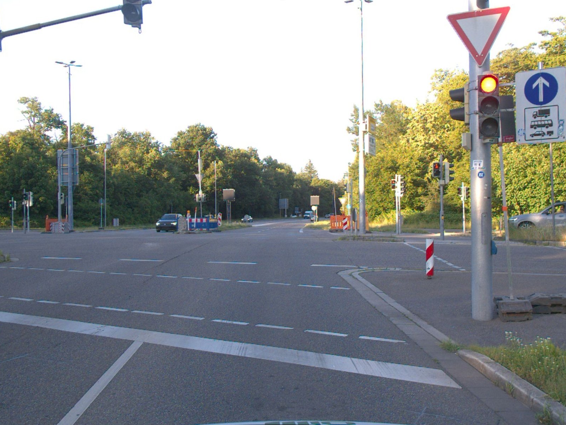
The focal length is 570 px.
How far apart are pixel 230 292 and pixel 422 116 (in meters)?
60.9

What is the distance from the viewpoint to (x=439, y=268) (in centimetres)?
1401

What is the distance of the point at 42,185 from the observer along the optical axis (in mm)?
66730

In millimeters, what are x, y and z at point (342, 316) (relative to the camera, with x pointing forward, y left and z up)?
(8161, -850, -1417)

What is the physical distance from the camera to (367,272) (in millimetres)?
13695

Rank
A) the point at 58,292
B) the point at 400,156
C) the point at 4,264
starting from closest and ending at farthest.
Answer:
the point at 58,292 < the point at 4,264 < the point at 400,156

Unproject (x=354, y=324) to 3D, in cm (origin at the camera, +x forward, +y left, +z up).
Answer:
(755, -94, -141)

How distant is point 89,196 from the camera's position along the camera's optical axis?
79.8m

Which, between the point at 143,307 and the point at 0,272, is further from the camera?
the point at 0,272

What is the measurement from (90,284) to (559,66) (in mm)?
9186

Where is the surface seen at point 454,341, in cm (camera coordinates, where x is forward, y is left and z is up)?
(640, -192, -137)

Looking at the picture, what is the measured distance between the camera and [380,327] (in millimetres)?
7425

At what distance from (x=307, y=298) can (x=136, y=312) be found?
9.54 feet

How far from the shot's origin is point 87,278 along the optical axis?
493 inches

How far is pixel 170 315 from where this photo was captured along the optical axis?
8228 mm

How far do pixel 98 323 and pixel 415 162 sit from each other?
59.3 m

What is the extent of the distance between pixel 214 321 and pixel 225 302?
1.51 metres

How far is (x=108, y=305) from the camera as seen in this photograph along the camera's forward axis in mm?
9067

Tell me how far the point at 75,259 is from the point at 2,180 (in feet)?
183

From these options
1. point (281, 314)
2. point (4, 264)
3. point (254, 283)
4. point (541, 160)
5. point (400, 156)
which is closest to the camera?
point (281, 314)

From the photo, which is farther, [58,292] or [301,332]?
[58,292]

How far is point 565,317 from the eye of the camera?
7632mm
